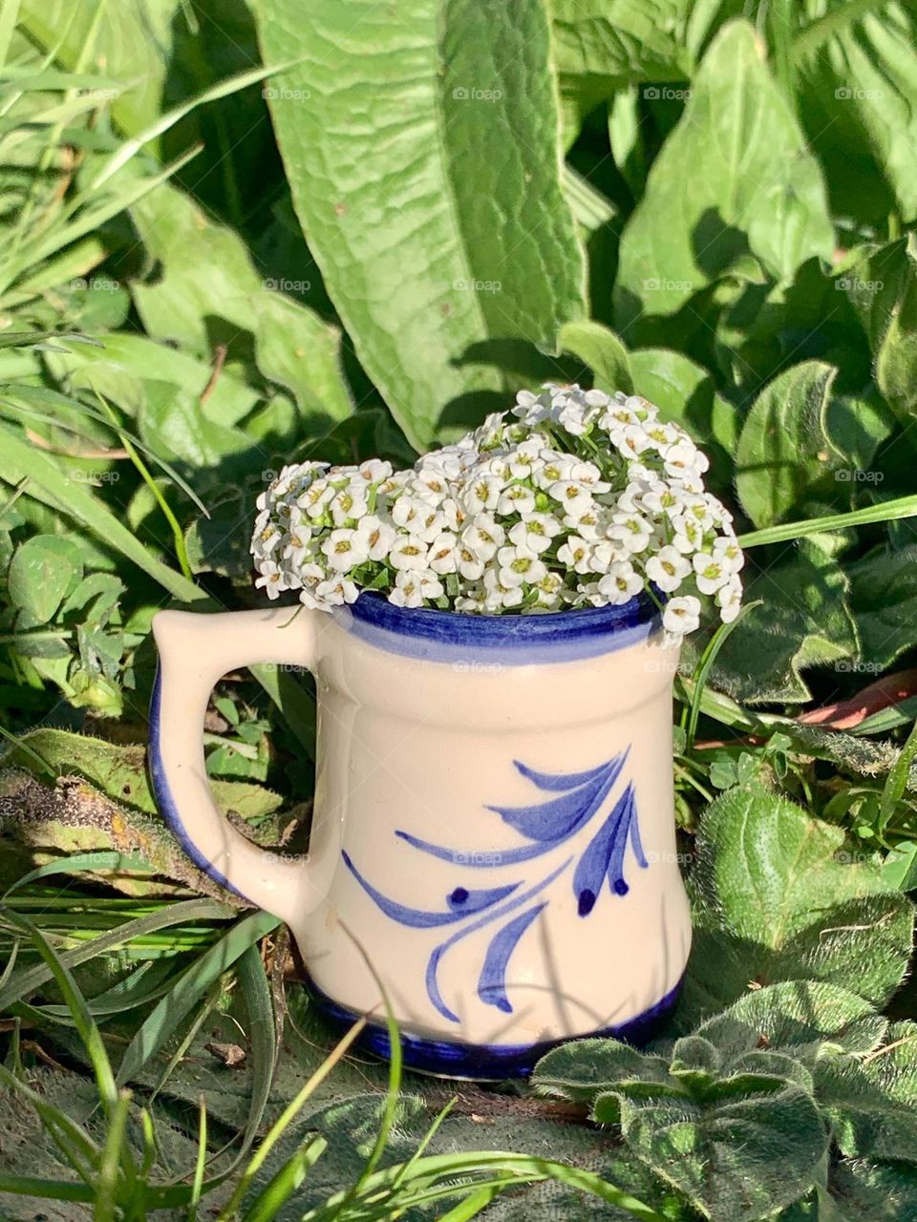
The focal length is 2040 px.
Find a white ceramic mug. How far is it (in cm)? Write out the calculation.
Pixel: (458, 817)
Endpoints: (161, 612), (679, 976)
Size in pixels = sqrt((679 - 161)^2 + (976 - 612)^2) = 633 px
Real size: about 8.0 cm
Depth = focal length * real size / size in pixels = 2040 * 8.0 / 633 = 25.8 cm
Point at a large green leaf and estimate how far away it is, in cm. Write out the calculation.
Pixel: (723, 188)
Endpoints: (637, 330), (762, 44)
Size in pixels = sqrt((762 - 637)^2 + (330 - 44)^2) = 312 px
Real size: about 4.8 cm
Depth = focal length * real size / size in pixels = 2040 * 4.8 / 312 = 31.4 cm
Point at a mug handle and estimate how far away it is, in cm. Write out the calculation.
Pixel: (183, 743)
Endpoints: (208, 614), (235, 893)
Size in pixels = sqrt((235 - 208)^2 + (893 - 614)^2) = 280 px
Real size: about 3.7 cm
Depth = focal length * real size / size in pixels = 2040 * 3.7 / 280 = 27.0 cm
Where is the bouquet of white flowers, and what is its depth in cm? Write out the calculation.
Pixel: (512, 519)
Endpoints: (256, 531), (725, 509)
Size in pixels = sqrt((725 - 256)^2 + (531 - 509)^2) = 470 px
Real size: about 5.8 cm
Depth = focal length * real size / size in pixels = 2040 * 5.8 / 470 = 25.2 cm
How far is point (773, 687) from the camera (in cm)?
28.9
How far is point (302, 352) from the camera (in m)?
0.316
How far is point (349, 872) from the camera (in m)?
0.265
